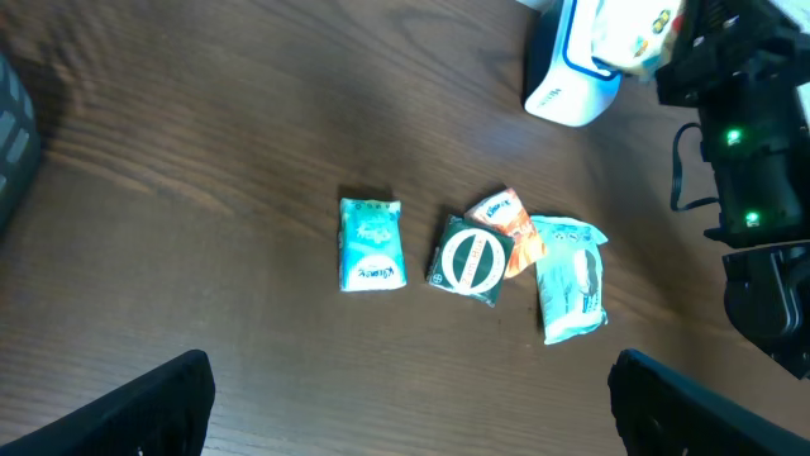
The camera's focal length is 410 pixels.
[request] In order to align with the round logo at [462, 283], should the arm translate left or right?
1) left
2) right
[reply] 2) right
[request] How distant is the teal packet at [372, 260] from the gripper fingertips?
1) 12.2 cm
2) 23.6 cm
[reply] 2) 23.6 cm
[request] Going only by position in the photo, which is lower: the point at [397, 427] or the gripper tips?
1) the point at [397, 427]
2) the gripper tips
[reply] 1) the point at [397, 427]
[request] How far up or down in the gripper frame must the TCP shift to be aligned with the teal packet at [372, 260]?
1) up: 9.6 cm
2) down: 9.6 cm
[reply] 2) down: 9.6 cm
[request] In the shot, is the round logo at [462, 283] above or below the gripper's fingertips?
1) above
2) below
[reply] 1) above
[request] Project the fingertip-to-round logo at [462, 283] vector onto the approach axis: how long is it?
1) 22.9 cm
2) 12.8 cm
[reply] 1) 22.9 cm
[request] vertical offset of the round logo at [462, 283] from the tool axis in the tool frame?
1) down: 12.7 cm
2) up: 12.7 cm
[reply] 1) down: 12.7 cm
